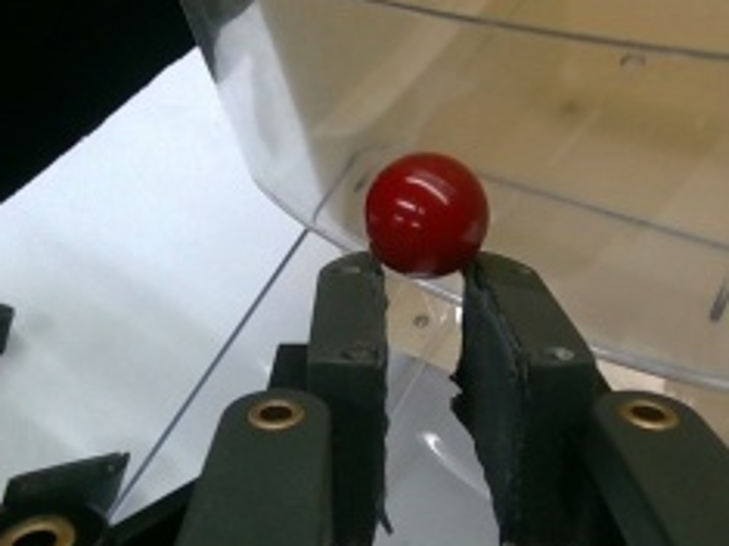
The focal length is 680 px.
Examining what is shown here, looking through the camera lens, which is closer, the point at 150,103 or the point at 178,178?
the point at 178,178

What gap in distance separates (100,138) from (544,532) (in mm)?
339

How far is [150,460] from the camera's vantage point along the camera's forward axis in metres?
0.233

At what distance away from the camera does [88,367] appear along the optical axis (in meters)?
0.263

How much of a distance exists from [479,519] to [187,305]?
142 millimetres

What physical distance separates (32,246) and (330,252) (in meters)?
0.146

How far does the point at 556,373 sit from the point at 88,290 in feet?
0.841

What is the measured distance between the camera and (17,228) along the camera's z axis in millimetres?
325

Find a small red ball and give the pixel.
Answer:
(426, 212)

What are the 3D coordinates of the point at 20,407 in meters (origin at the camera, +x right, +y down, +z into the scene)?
(-0.131, 0.051, 0.257)

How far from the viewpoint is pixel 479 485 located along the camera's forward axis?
20.7 cm

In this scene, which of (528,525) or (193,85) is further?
(193,85)

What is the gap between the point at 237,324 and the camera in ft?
0.865

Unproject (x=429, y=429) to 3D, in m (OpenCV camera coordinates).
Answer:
(0.021, 0.051, 0.221)

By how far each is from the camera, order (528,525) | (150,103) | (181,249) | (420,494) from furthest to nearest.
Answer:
(150,103) > (181,249) > (420,494) > (528,525)

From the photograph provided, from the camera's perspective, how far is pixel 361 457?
0.078m

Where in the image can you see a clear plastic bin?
[640,128]

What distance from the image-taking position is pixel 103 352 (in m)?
0.267

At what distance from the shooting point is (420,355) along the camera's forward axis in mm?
227
